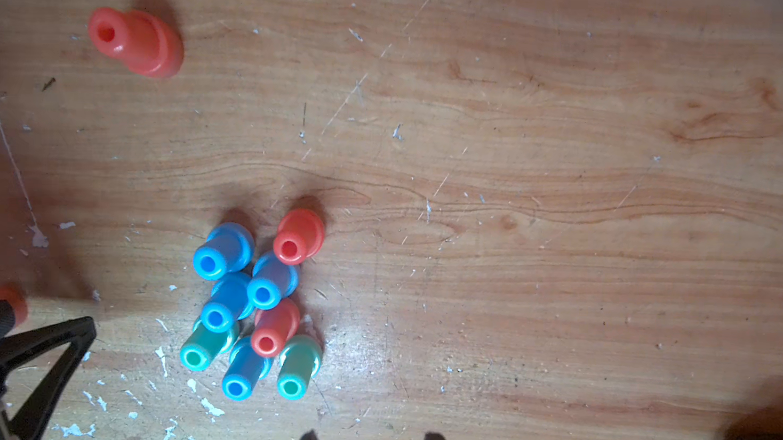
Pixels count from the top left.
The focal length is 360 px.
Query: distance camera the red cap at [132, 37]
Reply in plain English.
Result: In this image, the depth of the red cap at [132, 37] is roughly 154 mm.
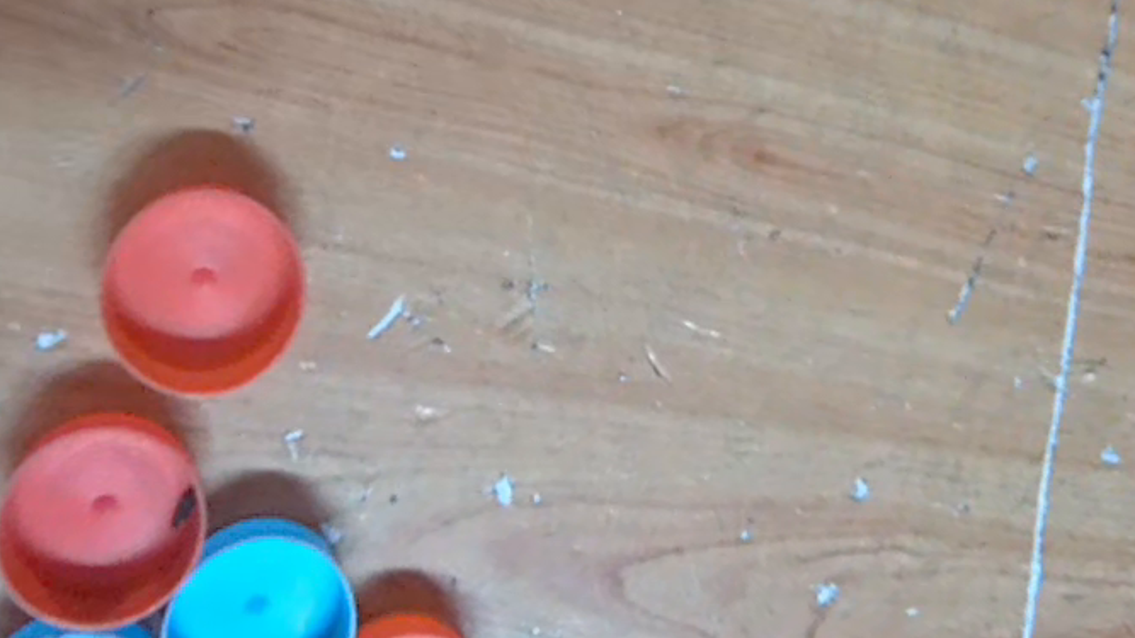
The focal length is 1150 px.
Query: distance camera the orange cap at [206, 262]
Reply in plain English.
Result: In this image, the depth of the orange cap at [206, 262] is roughly 159 mm.
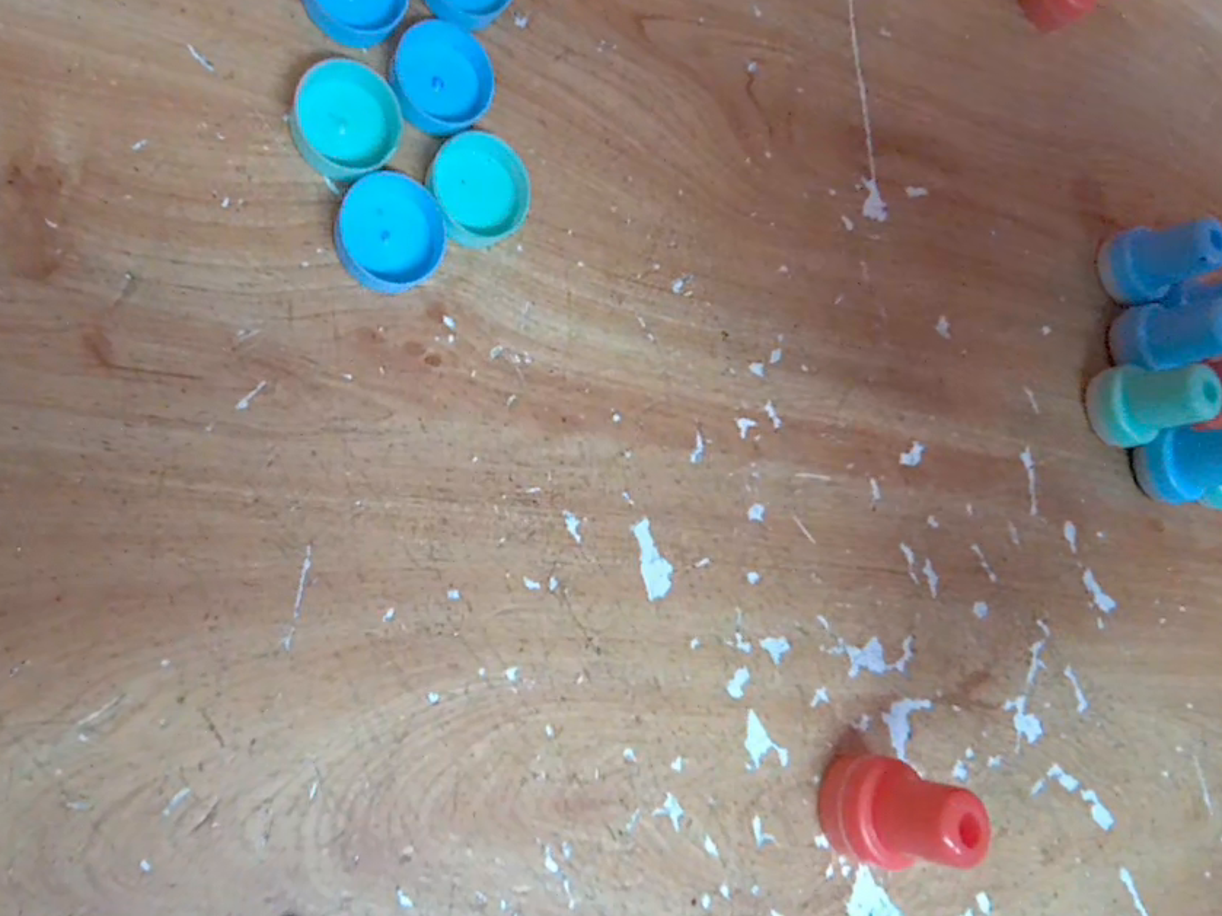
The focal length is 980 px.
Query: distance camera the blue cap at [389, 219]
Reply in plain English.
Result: In this image, the depth of the blue cap at [389, 219] is roughly 237 mm.
